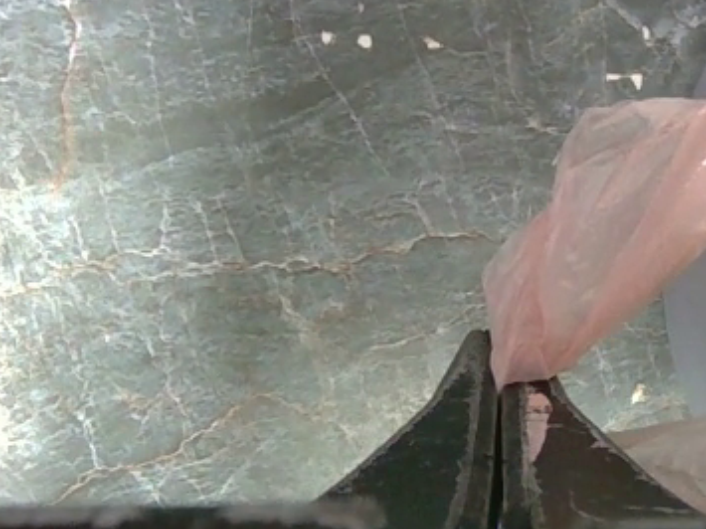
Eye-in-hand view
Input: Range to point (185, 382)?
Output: 17.8 centimeters from the camera.
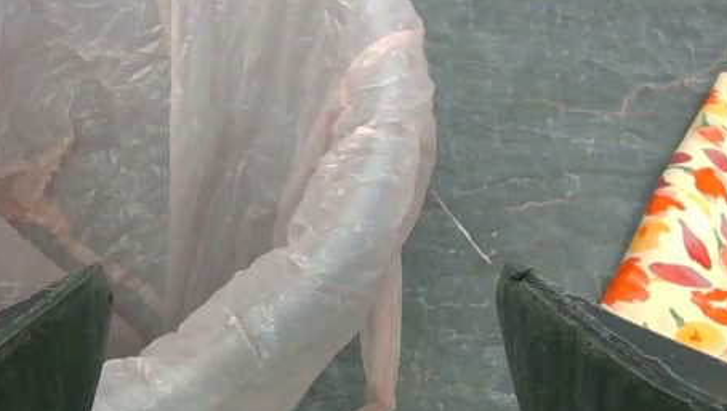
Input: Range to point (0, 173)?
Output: 34.7 centimeters from the camera.
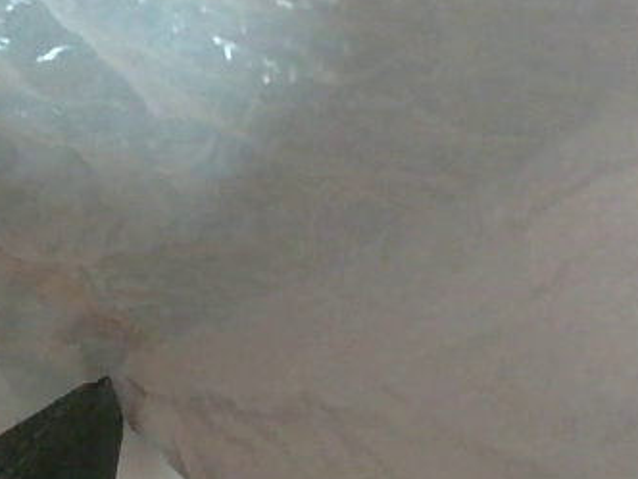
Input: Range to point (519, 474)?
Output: 13.3 centimeters from the camera.
